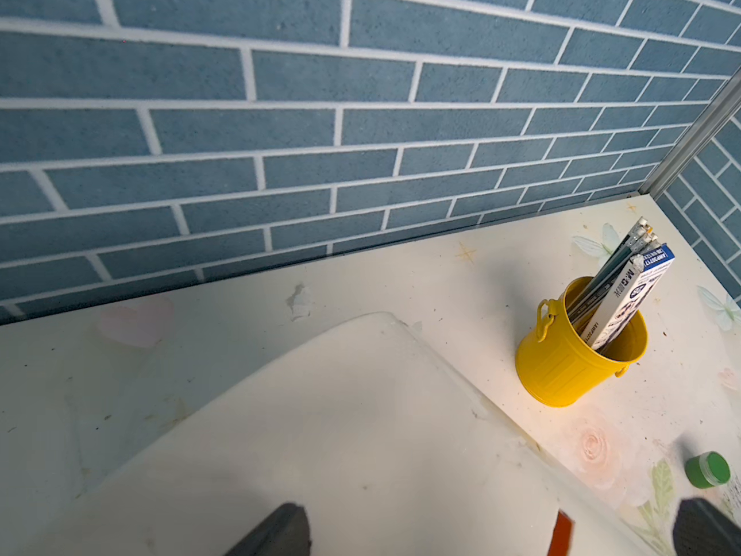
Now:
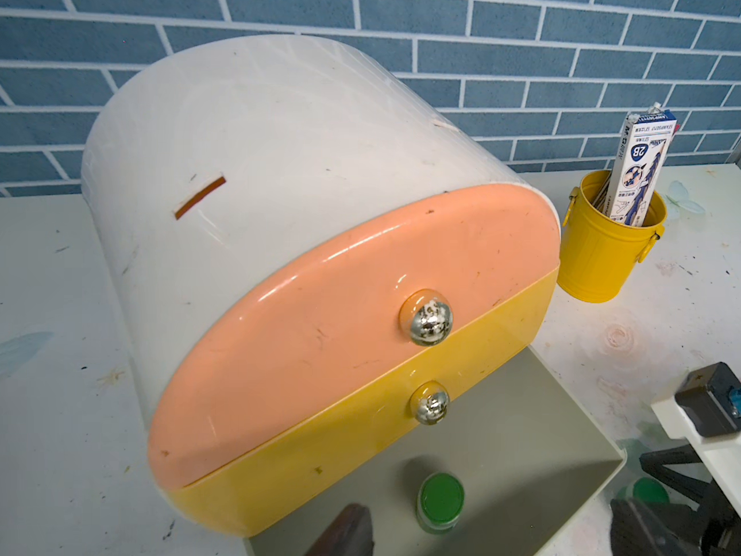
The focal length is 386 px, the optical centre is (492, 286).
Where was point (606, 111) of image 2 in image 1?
[551, 162]
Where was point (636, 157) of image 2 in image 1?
[633, 295]
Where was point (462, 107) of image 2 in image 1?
[397, 175]
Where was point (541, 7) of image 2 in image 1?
[503, 68]
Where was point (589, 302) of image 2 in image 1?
[560, 406]
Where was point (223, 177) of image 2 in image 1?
out of view
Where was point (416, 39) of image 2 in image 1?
[341, 109]
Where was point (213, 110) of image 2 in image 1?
out of view
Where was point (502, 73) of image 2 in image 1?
[448, 138]
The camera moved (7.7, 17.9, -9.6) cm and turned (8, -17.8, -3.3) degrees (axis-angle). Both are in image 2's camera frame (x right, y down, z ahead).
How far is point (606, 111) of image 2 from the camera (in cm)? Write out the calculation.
Same point in image 1: (551, 162)
Lens distortion: small, but non-square pixels can throw off triangulation
Depth by eye ≈ 61.1 cm
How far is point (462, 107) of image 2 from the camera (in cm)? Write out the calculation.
Same point in image 1: (397, 175)
Lens distortion: small, but non-square pixels can throw off triangulation
Depth by eye ≈ 53.4 cm
